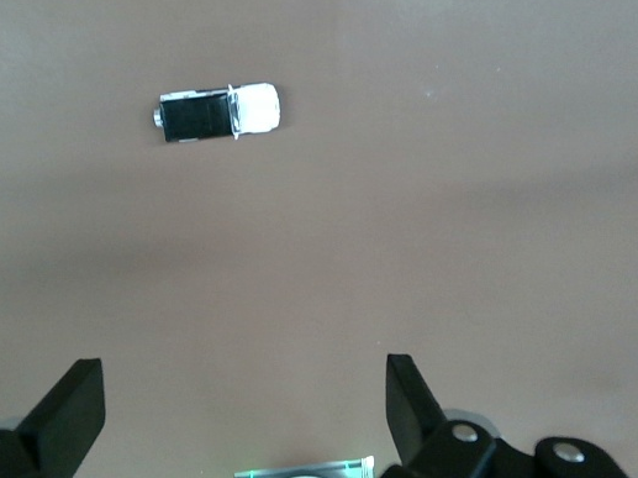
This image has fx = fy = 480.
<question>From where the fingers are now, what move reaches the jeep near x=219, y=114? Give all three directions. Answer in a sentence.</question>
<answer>The three-part move needed to put the fingertips on the jeep near x=219, y=114 is 5.3 centimetres to the left, 10.9 centimetres up and 35.4 centimetres forward.</answer>
